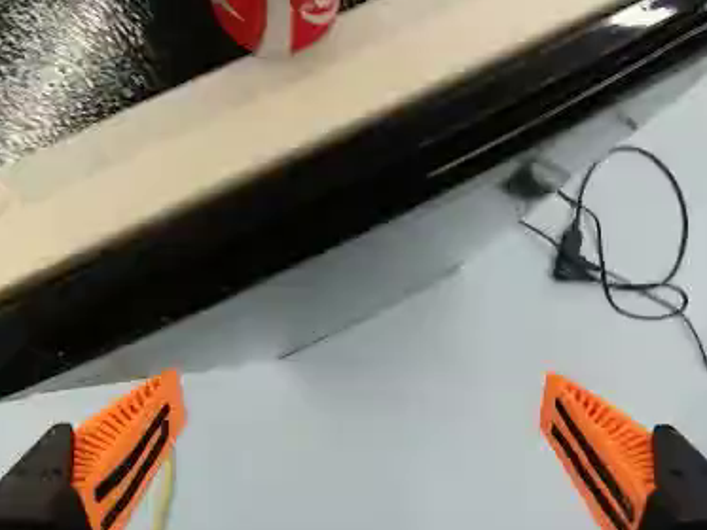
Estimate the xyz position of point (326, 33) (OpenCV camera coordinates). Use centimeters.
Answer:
(-1.2, -10.8, 21.7)

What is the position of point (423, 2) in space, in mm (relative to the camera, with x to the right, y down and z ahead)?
(33, -125, 221)

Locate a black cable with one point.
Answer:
(683, 305)

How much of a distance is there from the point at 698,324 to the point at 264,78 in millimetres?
1163

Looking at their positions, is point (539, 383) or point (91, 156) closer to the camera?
point (91, 156)

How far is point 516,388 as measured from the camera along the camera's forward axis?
96.6 centimetres

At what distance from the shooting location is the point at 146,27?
0.721ft

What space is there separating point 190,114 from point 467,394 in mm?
887

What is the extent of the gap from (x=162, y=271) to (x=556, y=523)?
102.0 centimetres

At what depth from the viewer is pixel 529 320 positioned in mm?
1000

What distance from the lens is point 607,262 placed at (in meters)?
1.029

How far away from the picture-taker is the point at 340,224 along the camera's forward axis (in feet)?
0.751

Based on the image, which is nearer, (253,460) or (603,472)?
(603,472)

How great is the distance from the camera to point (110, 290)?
20.6cm

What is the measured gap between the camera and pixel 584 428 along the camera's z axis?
144 mm

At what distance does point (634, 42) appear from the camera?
0.752 feet

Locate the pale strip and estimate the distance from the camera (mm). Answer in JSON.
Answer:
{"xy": [326, 89], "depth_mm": 212}

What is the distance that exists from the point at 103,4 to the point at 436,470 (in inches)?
37.16

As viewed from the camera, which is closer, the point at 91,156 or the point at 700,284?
the point at 91,156
